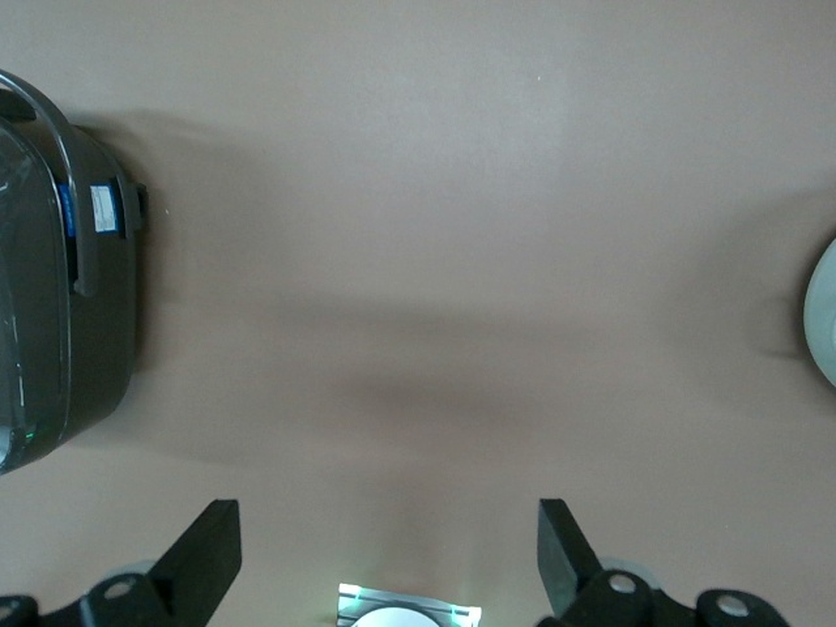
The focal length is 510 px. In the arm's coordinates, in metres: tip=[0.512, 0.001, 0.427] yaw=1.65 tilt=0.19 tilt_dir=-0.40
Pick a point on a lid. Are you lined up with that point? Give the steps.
Lid: pixel (33, 257)
Going straight down, the gripper lands at: (445, 277)
Error right in the picture: about -0.348 m
Error up in the picture: about 0.050 m
Picture right, in the arm's axes = (cos(yaw), sin(yaw)) = (cos(1.65), sin(1.65)) = (-0.079, 0.997)
Picture up, in the arm's axes = (-sin(yaw), cos(yaw)) = (-0.997, -0.079)
Move = error right * picture right + error up * picture up = -0.348 * (-0.079, 0.997) + 0.050 * (-0.997, -0.079) = (-0.022, -0.351) m
New position = tip + move = (0.512, 0.001) + (-0.022, -0.351) = (0.490, -0.350) m
Length of the move = sqrt((-0.022)^2 + (-0.351)^2) = 0.352 m
Lined up (within 0.02 m)? 0.352 >= 0.02, so no
